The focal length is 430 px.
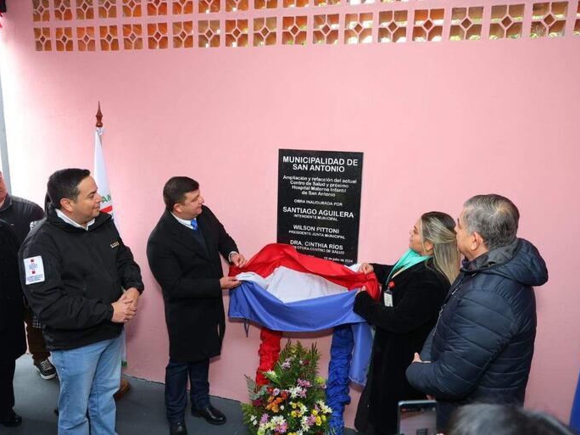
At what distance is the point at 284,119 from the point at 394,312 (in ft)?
4.71

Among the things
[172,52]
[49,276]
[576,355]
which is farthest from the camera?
[172,52]

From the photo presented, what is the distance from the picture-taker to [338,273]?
106 inches

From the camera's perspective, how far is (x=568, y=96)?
7.52ft

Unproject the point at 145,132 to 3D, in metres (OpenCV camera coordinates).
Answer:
(-1.08, -0.64, 3.21)

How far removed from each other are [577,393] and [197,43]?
318cm

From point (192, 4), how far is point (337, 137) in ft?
4.54

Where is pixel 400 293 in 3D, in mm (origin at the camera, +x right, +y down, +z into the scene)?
(575, 397, 2232)

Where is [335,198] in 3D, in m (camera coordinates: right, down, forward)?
(0.30, -0.12, 2.82)

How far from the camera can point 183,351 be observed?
2771 millimetres

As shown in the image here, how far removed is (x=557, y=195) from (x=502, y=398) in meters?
1.27

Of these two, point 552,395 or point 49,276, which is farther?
point 552,395

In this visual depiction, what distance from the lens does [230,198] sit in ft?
10.1

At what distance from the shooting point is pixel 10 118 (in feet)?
11.8

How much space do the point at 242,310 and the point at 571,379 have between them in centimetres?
205

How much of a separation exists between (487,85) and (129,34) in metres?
2.47

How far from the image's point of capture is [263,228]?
3046 mm

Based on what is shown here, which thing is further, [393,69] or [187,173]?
[187,173]

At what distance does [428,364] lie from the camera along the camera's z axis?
182 centimetres

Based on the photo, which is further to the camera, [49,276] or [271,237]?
[271,237]

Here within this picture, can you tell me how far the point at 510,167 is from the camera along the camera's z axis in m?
2.44

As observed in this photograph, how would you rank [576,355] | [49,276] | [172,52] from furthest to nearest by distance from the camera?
[172,52], [576,355], [49,276]

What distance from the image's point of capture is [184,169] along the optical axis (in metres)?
3.15
